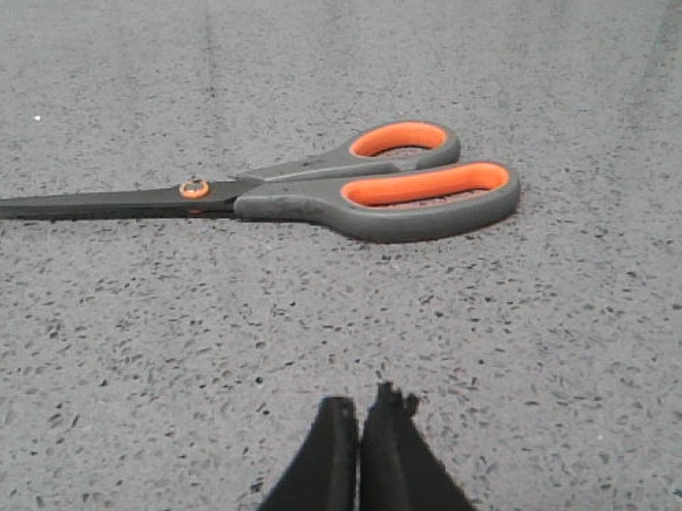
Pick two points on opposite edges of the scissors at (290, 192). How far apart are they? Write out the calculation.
Real size ≈ 18.1 cm
Opposite edges: (33, 218), (509, 170)
Size in the image = sqrt((509 - 33)^2 + (218 - 170)^2) = 478 px
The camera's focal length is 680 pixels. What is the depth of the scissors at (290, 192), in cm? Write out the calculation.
Distance from the camera = focal length * real size / size in the image = 680 * 18.1 / 478 = 25.7 cm
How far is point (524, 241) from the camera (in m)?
0.241
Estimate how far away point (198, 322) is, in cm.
20.6
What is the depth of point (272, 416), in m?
0.175
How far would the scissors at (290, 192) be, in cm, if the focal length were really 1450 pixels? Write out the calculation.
Distance from the camera = focal length * real size / size in the image = 1450 * 18.1 / 478 = 54.9 cm
